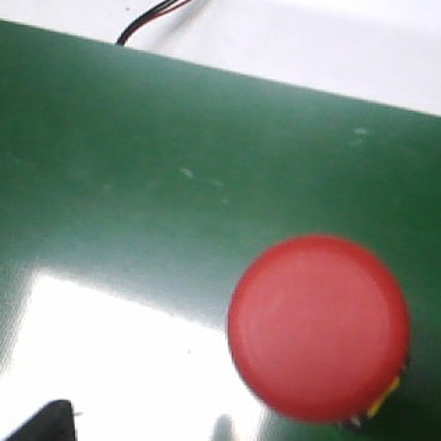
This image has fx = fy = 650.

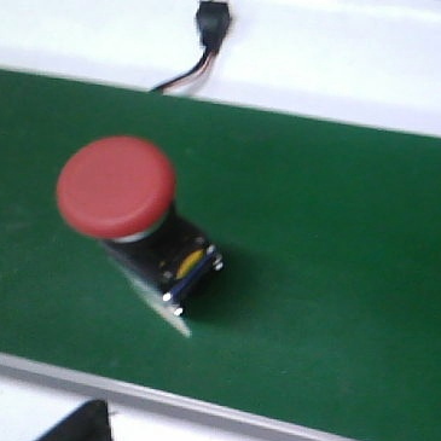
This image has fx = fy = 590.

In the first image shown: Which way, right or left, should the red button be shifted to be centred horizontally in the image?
Left.
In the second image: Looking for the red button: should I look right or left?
Left.
